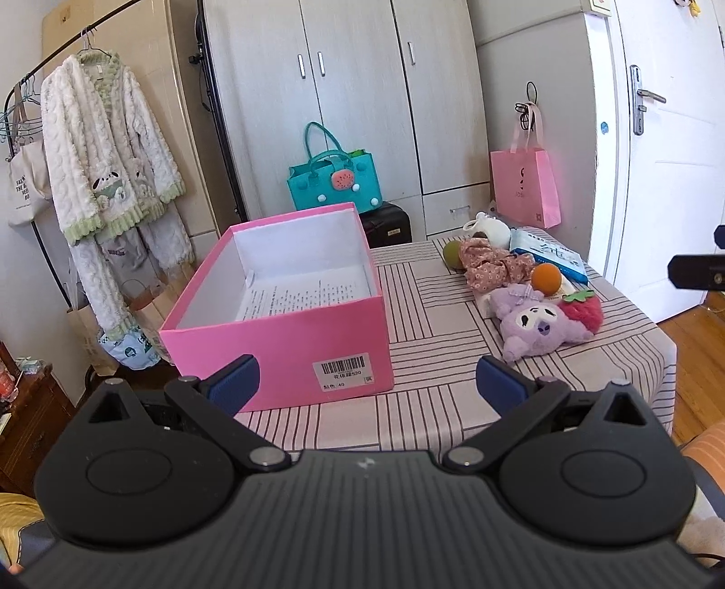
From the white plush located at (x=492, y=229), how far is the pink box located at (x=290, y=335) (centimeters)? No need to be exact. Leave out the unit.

34

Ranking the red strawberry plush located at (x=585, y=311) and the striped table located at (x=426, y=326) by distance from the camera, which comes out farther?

striped table

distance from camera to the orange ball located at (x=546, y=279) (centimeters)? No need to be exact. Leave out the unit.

37

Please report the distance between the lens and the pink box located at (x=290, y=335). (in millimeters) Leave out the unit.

269

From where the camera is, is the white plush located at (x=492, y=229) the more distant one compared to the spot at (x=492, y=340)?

Yes.

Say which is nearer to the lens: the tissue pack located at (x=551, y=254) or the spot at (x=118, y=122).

tissue pack located at (x=551, y=254)

